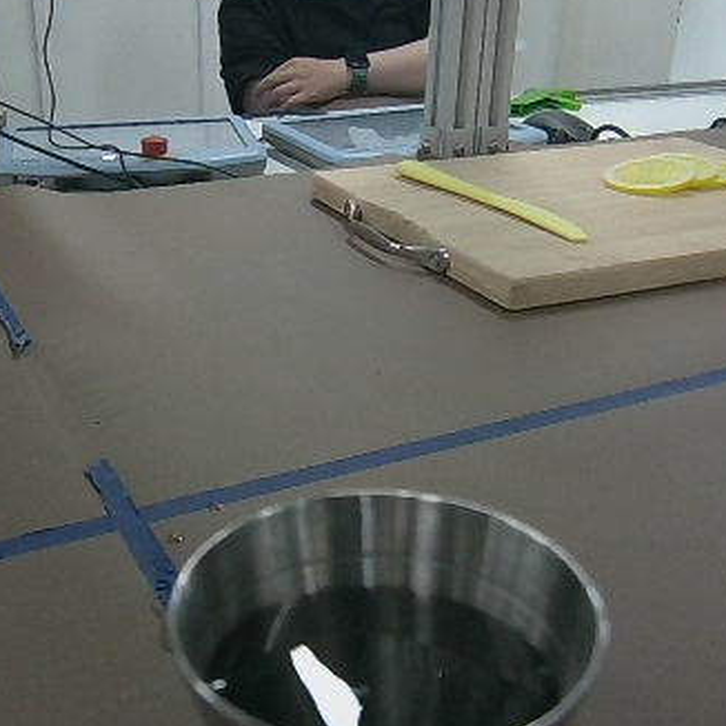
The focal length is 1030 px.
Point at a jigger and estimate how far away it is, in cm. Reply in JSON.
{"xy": [387, 651], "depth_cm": 18.9}
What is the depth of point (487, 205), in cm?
62.7
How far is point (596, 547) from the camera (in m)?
0.335
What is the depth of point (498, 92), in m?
0.787
